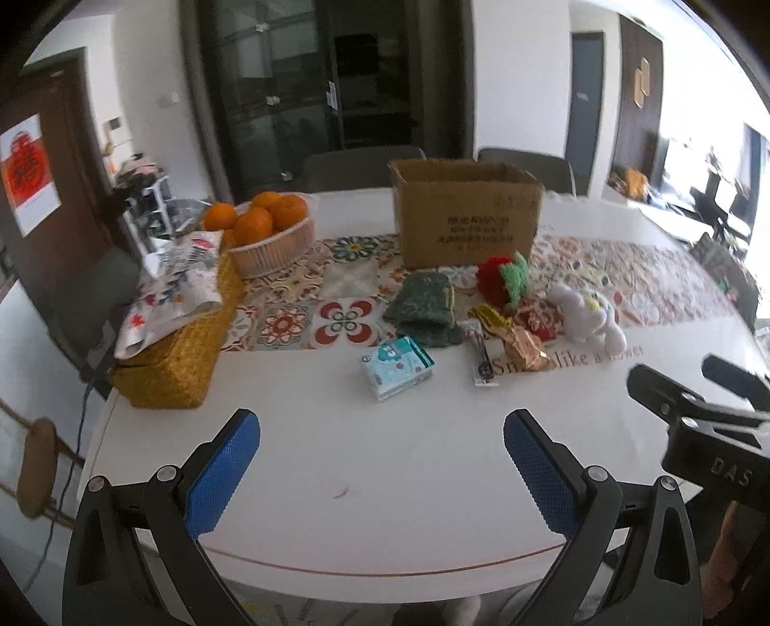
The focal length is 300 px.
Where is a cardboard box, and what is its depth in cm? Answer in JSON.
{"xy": [458, 212], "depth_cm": 41.1}
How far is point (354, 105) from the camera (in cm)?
272.9
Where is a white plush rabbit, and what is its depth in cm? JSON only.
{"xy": [589, 314], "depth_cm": 31.3}
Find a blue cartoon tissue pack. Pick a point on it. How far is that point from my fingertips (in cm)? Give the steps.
Where the fingertips would meet: at (381, 404), depth ≈ 13.1 cm
Blue cartoon tissue pack: at (394, 366), depth ≈ 32.0 cm
Ahead = object depth − fingertip depth = 32.0 − 13.1 = 18.9 cm
Right of the fingertips ≈ 1.4 cm
Down from the fingertips ≈ 0.7 cm
Distance = √(ahead² + right² + down²) = √(18.9² + 1.4² + 0.7²) = 19.0 cm
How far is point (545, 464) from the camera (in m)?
0.074
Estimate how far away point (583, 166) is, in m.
2.407
